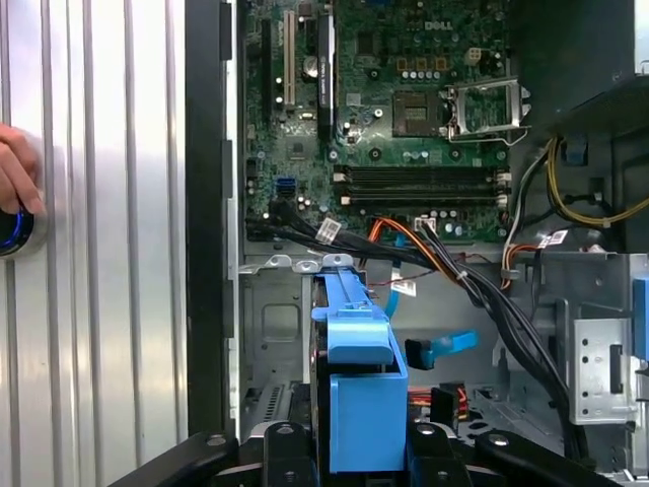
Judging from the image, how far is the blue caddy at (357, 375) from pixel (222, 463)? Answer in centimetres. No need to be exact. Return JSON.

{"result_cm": 4}

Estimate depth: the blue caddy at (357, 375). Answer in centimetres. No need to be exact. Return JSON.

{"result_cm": 11}

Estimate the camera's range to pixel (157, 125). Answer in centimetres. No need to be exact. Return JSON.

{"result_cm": 39}

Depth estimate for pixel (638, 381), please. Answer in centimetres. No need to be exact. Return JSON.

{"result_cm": 23}

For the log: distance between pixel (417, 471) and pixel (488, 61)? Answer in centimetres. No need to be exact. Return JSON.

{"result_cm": 38}

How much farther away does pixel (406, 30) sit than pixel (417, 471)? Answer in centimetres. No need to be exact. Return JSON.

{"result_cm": 28}

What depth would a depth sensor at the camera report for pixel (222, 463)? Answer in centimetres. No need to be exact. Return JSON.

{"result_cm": 10}

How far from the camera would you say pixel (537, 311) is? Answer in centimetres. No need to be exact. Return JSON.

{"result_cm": 38}

